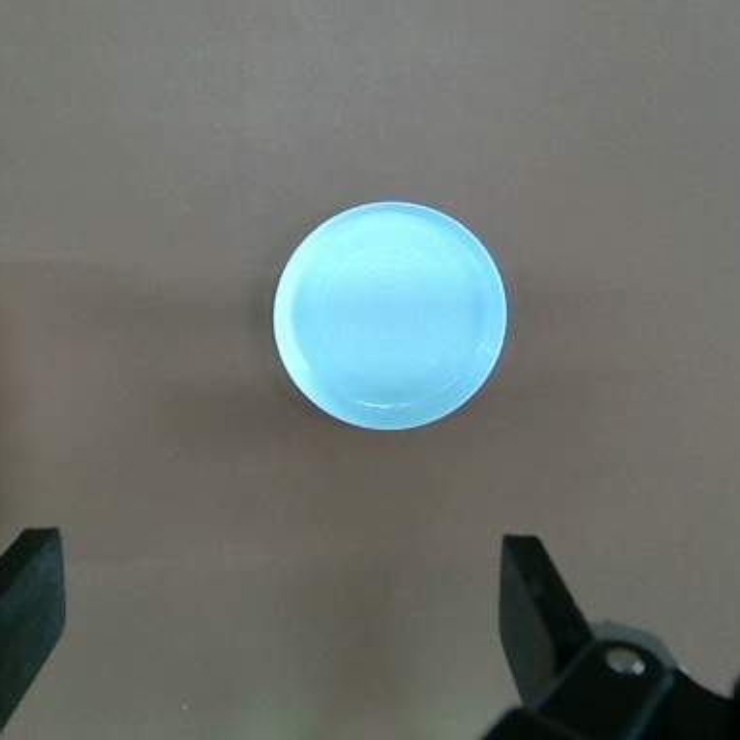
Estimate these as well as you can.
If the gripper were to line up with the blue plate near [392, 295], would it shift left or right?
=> Right.
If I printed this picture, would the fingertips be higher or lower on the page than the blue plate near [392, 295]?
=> Lower.
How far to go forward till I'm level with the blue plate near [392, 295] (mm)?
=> About 440 millimeters.
